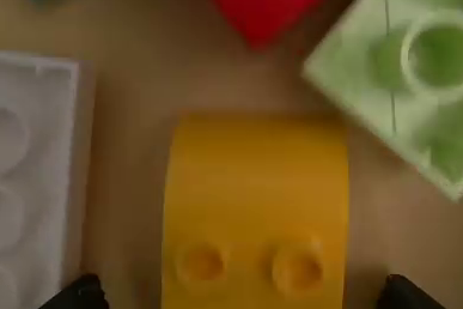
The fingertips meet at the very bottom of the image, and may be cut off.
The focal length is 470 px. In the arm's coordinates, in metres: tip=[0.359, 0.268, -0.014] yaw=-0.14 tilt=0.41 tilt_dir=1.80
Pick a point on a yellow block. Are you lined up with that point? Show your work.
Yellow block: at (257, 187)
Going straight down, the gripper lands at: (239, 301)
Offset right in the image: about 0.005 m
Offset up in the image: about 0.026 m
Image right, in the arm's axes = (cos(yaw), sin(yaw)) = (cos(-0.14), sin(-0.14)) = (0.990, -0.140)
Image up, in the arm's axes = (-sin(yaw), cos(yaw)) = (0.140, 0.990)
Move = offset right * image right + offset up * image up = 0.005 * (0.990, -0.140) + 0.026 * (0.140, 0.990) = (0.009, 0.025) m
New position = tip + move = (0.359, 0.268) + (0.009, 0.025) = (0.368, 0.293) m
Distance to move = sqrt(0.009^2 + 0.025^2) = 0.027 m
Lined up (within 0.02 m)? 0.027 >= 0.02, so no
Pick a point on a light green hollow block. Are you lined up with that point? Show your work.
Light green hollow block: at (451, 49)
Going straight down, the gripper lands at: (239, 301)
Offset right in the image: about 0.038 m
Offset up in the image: about 0.049 m
Image right, in the arm's axes = (cos(yaw), sin(yaw)) = (cos(-0.14), sin(-0.14)) = (0.990, -0.140)
Image up, in the arm's axes = (-sin(yaw), cos(yaw)) = (0.140, 0.990)
Move = offset right * image right + offset up * image up = 0.038 * (0.990, -0.140) + 0.049 * (0.140, 0.990) = (0.044, 0.043) m
New position = tip + move = (0.359, 0.268) + (0.044, 0.043) = (0.403, 0.311) m
Distance to move = sqrt(0.044^2 + 0.043^2) = 0.062 m
Lined up (within 0.02 m)? 0.062 >= 0.02, so no
